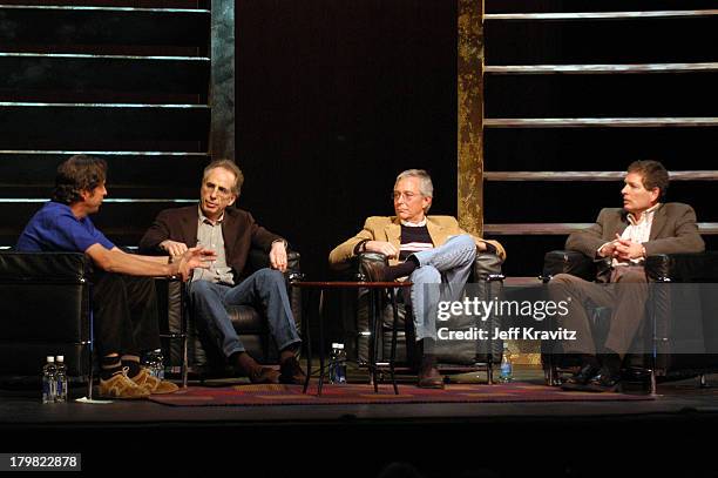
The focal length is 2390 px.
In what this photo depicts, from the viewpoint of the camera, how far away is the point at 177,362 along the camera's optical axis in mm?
11394

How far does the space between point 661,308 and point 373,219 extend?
2.39 metres

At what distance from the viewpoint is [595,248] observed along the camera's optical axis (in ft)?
38.1

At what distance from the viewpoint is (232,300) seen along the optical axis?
11.6 metres

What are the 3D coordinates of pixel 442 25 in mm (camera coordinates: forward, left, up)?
(17141, -601, 1529)

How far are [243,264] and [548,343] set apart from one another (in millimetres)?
1729

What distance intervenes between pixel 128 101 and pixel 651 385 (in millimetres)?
7557

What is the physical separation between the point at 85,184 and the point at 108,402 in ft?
3.84

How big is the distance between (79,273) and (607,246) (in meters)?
2.70

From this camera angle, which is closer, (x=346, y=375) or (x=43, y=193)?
(x=346, y=375)

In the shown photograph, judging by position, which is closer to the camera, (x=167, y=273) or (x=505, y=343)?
(x=167, y=273)

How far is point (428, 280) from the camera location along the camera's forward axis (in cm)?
1149

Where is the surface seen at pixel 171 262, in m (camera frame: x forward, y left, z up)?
(11.17, 0.87, -0.11)

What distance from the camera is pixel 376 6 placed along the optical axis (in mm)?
17156

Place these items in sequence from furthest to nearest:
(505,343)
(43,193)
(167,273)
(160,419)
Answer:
(43,193) > (505,343) > (167,273) > (160,419)

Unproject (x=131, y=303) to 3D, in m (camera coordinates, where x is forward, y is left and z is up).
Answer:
(10.91, 1.03, -0.29)

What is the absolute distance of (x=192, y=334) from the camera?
448 inches

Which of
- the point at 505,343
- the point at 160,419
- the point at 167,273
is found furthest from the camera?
the point at 505,343

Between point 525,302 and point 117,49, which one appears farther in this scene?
point 117,49

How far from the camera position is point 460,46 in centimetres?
1405

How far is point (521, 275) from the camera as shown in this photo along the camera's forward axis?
56.0 feet

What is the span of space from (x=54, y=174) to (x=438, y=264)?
3.20 metres

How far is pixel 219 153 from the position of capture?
1392 centimetres
